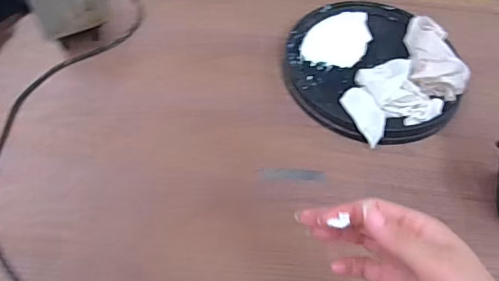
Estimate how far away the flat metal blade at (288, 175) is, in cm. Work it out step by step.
Endpoints: (259, 173), (325, 175)
Actual span: about 10.9 cm
Span in pixels = sqrt((325 - 259)^2 + (175 - 173)^2) = 66 px
Focal length: about 470 px
Distance = focal length * actual span / span in pixels = 470 * 10.9 / 66 = 77.6 cm
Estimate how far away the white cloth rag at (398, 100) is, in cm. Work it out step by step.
Endpoints: (365, 139), (443, 100)
Actual span: about 14.6 cm
Span in pixels = sqrt((443 - 365)^2 + (139 - 100)^2) = 87 px
Distance = focal length * actual span / span in pixels = 470 * 14.6 / 87 = 78.9 cm
